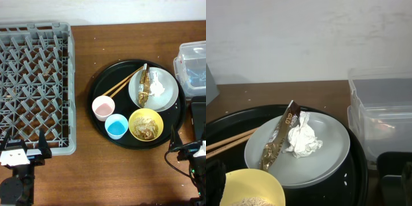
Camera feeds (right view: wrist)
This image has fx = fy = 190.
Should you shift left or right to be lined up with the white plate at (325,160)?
The white plate at (325,160)? right.
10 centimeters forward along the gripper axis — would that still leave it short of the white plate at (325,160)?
Yes.
